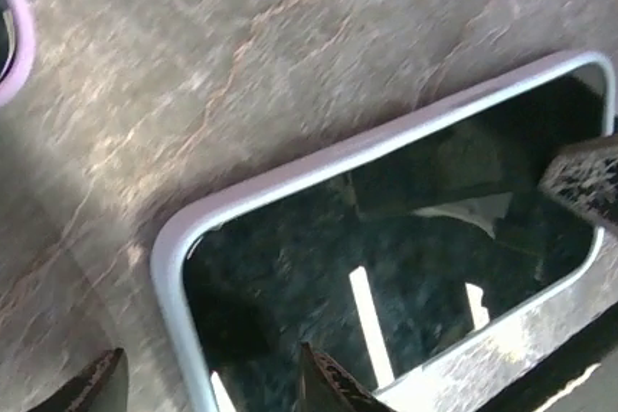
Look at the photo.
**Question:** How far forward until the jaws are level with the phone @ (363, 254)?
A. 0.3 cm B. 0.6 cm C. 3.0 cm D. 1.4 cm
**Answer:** C.

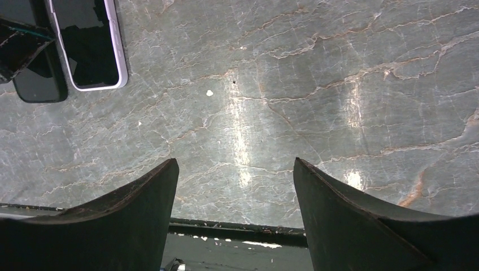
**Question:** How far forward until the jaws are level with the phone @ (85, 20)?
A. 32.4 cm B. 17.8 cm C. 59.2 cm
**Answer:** B.

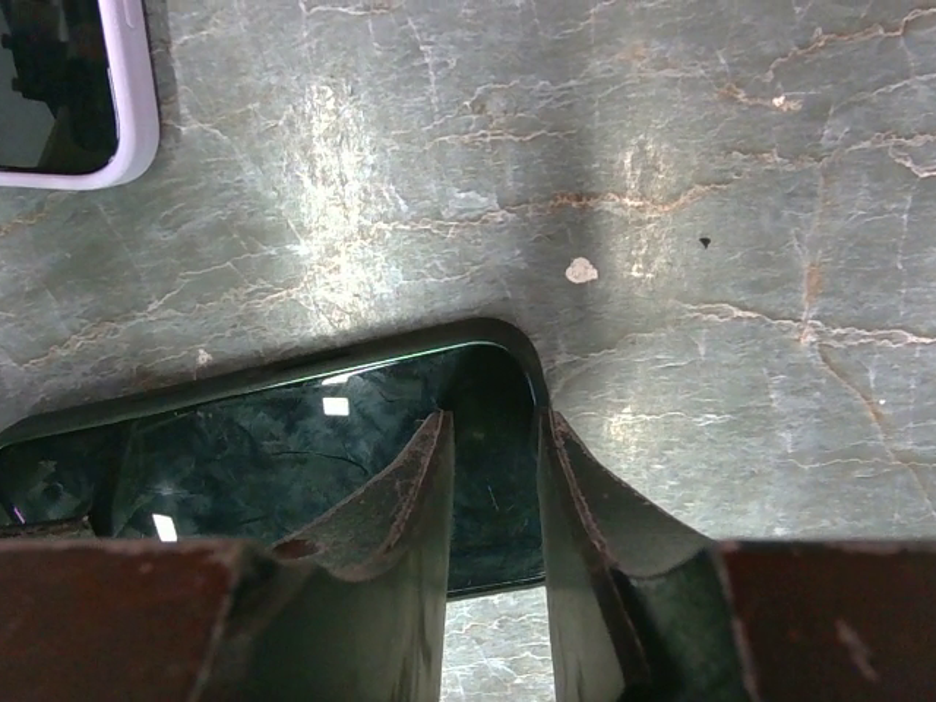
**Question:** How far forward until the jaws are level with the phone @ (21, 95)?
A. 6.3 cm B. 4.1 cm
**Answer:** B.

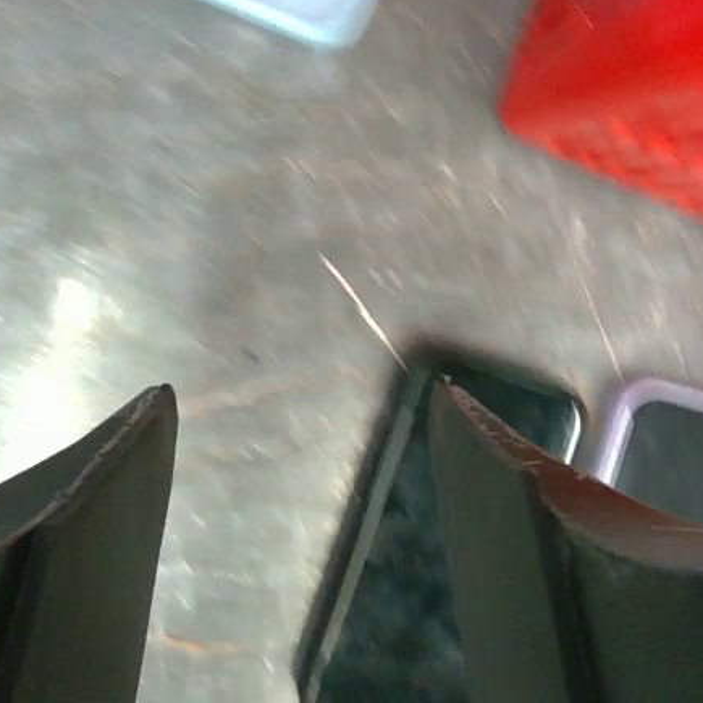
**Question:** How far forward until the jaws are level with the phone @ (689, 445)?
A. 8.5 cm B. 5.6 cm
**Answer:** B.

